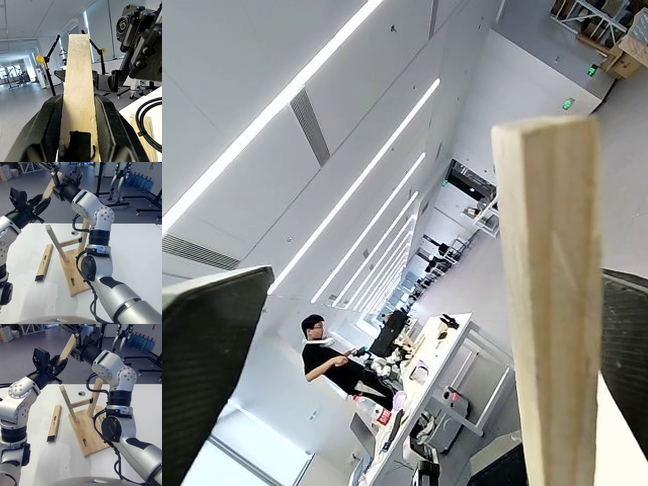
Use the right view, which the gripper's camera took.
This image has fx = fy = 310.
- Depth estimate for the point at (171, 289), please. Measure in millimetres.
- approximately 67 mm
- depth of the point at (229, 44) relative to the point at (617, 371), how much more
Measure in millimetres.
- approximately 1723 mm
- What distance is the point at (229, 353) from the camera at? Measure in millimetres.
- approximately 73 mm
- Depth to the point at (595, 151), please. Measure in millimetres.
- approximately 61 mm
